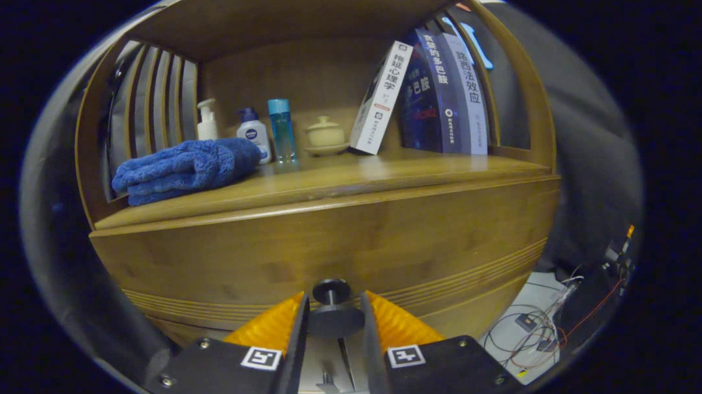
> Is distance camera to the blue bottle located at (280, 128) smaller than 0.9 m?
yes
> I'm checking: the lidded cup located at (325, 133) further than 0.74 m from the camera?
no
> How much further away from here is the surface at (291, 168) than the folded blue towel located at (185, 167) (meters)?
0.102 m
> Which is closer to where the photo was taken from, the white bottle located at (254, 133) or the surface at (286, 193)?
the surface at (286, 193)
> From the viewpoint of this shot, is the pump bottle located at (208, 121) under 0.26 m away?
no
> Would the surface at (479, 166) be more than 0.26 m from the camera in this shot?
no
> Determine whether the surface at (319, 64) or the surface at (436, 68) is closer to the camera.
the surface at (436, 68)
